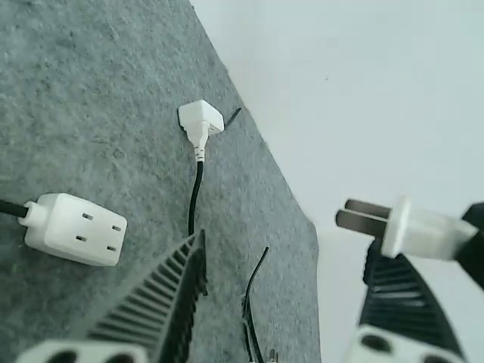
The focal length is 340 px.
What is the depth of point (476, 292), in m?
0.607
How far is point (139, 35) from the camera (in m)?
0.293
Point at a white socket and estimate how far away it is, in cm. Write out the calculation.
Position in the image: (72, 231)
Opposite edges: (62, 258), (80, 198)
Apparent span = sqrt((80 - 62)**2 + (258 - 198)**2) = 63 px
True span ~ 3.1 cm
Depth = focal length * true span / apparent span = 340 * 3.1 / 63 = 16.7 cm
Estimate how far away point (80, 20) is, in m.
0.230
